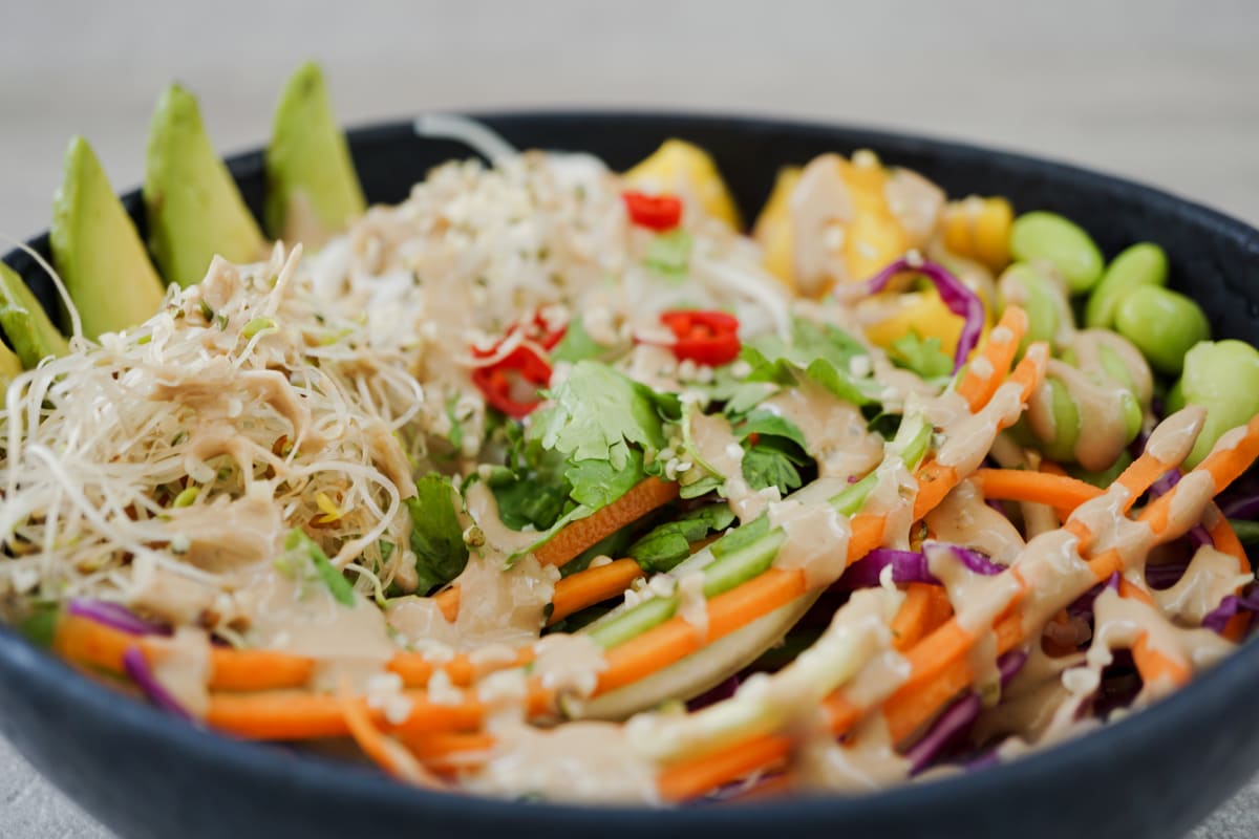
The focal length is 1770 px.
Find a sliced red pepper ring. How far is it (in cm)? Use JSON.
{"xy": [517, 367], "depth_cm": 28.3}
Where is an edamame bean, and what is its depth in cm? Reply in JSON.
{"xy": [1058, 248], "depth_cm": 29.9}
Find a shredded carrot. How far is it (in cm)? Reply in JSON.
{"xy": [323, 716], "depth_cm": 20.5}
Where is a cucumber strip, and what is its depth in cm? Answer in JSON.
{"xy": [755, 550], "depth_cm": 22.8}
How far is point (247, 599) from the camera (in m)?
0.215
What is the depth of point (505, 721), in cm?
20.8
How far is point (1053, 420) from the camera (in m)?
0.259
